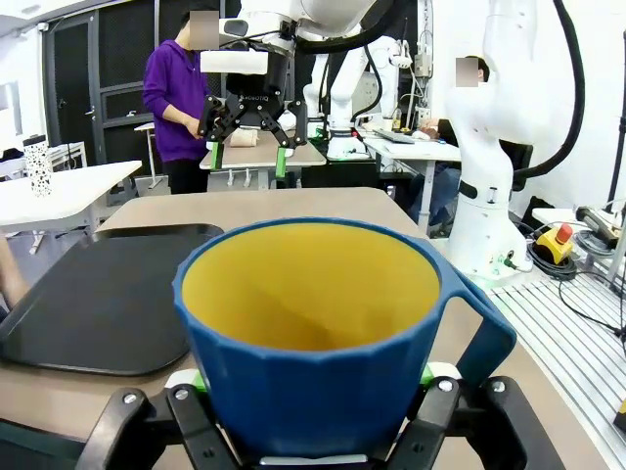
Operator: Depth estimate for point (335, 115), please. Answer in a sentence.
Robot: Relative to the camera, point (335, 115) sits at a depth of 1707 mm.
Operator: I'd like to know the distance between point (508, 128) and point (591, 143). Answer in a sentence.
Robot: The distance separating point (508, 128) and point (591, 143) is roughly 2434 mm.
Operator: What is the distance between the camera and point (374, 175)? Answer in a sentence.
Robot: The z-distance from the camera to point (374, 175) is 1822 mm.
Operator: Of point (73, 411) and point (591, 143), which lies nearer to the camera? Answer in a sentence.
Robot: Of point (73, 411) and point (591, 143), the shallower in depth is point (73, 411).
Operator: How far away from the viewer does point (253, 267) sit? Answer in a sentence.
Robot: The camera's distance to point (253, 267) comes out to 125 mm.
Operator: Tell me the distance between the camera and point (508, 128). Answer in a sentence.
Robot: Judging by eye, point (508, 128) is 556 mm from the camera.
